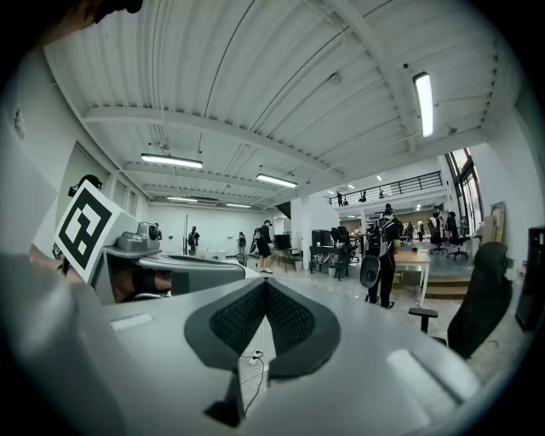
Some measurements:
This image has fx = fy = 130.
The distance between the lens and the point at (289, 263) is 4805 mm.
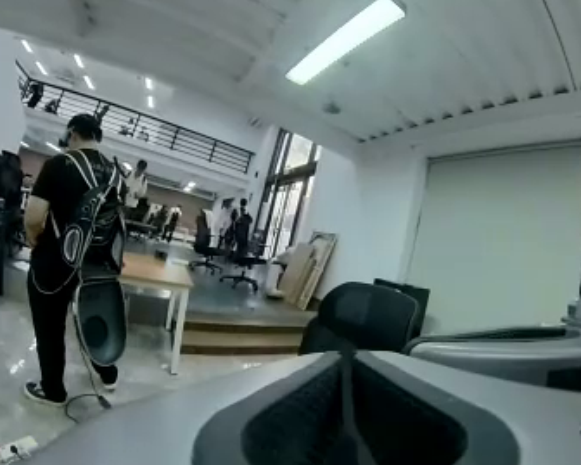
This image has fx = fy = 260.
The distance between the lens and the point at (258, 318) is 3126 mm.
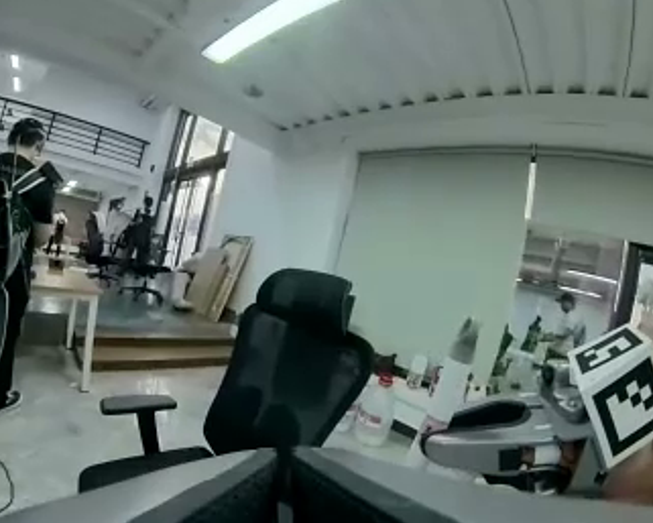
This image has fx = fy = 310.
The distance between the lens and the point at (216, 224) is 4632 mm.
